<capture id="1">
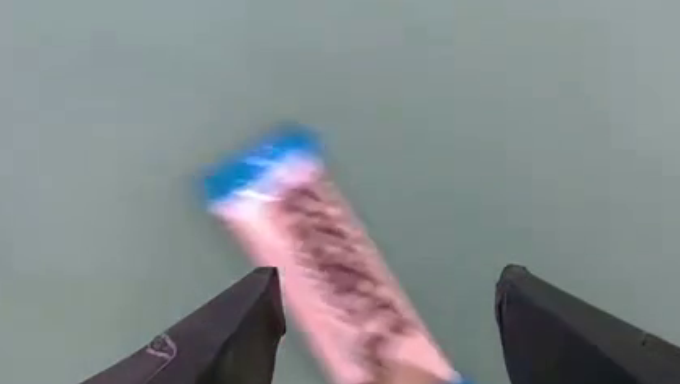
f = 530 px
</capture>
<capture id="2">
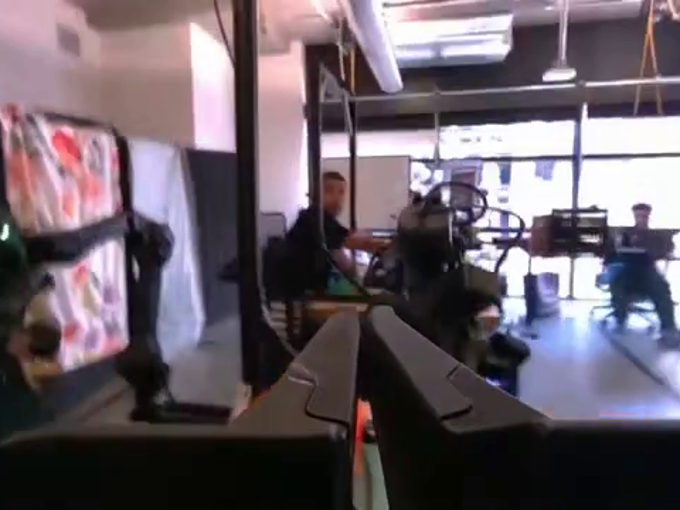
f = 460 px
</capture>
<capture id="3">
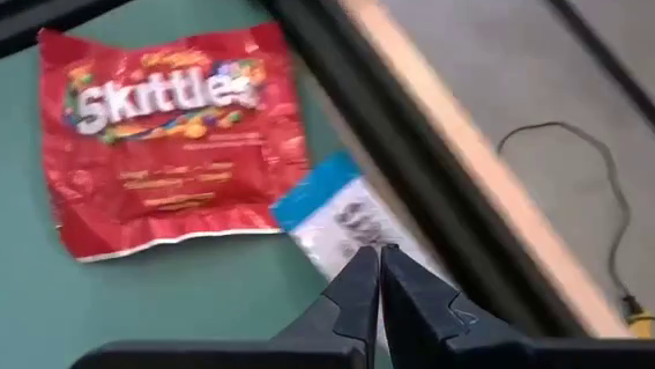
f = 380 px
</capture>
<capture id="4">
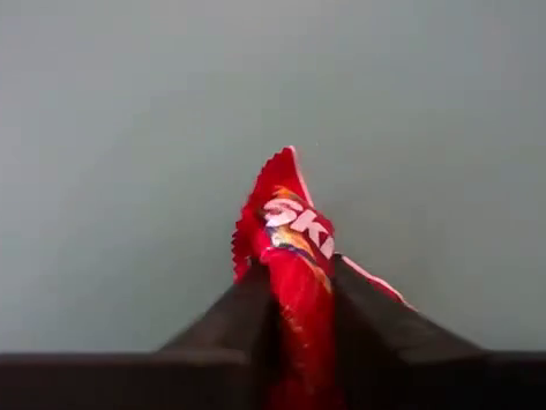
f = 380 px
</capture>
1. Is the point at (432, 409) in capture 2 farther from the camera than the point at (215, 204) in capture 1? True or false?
False
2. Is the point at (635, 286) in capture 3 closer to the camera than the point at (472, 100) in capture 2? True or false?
True
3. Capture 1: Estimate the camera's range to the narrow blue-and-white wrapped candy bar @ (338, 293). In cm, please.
14.8 cm
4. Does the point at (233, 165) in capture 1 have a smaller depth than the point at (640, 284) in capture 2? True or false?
True
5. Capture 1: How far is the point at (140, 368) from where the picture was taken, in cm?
6.4 cm
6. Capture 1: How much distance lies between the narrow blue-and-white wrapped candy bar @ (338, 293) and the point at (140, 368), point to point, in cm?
8.8 cm
